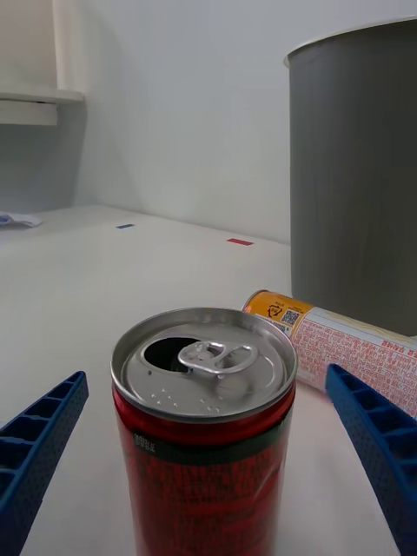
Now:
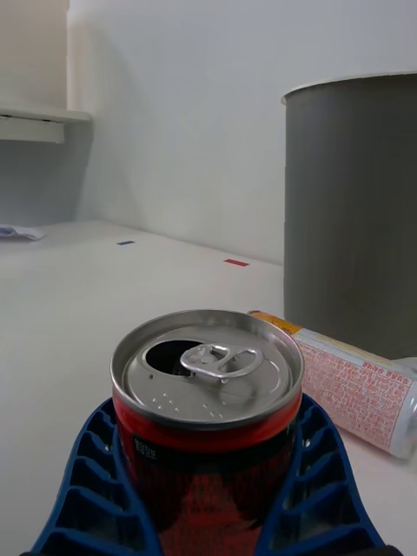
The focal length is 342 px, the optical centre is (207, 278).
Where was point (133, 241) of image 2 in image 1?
[132, 225]
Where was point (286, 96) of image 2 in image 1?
[289, 56]
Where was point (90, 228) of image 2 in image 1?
[89, 213]
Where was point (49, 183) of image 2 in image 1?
[44, 168]
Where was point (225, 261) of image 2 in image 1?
[228, 240]
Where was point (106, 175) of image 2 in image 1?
[102, 157]
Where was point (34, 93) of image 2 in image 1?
[22, 72]
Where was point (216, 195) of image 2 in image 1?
[217, 172]
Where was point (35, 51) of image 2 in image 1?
[19, 26]
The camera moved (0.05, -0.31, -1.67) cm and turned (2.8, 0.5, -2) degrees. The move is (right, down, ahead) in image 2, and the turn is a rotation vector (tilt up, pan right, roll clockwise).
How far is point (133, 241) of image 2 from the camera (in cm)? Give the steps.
Same point in image 1: (132, 225)
Lens distortion: small
With the camera's turn undone = (132, 225) rotated by (-2.8, -0.5, 2) degrees = (131, 239)
Parallax in x = 131 − 133 = -2 px, too small to triangulate
Depth by eye ≈ 70.2 cm
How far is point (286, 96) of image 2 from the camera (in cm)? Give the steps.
Same point in image 1: (289, 56)
Lens distortion: small
With the camera's turn undone = (289, 56) rotated by (-2.8, -0.5, 2) degrees = (291, 82)
Parallax in y = 82 − 96 = -14 px
Pixels from centre = 82 − 278 = -196 px
Depth = (focal length × move down − pixels from centre × move ahead) / parallax = (342 × (-0.31) − (-196) × (-1.67)) / (-14) = (-106.02 − 327.32) / (-14) = -433.34 / (-14) = 31.0 cm
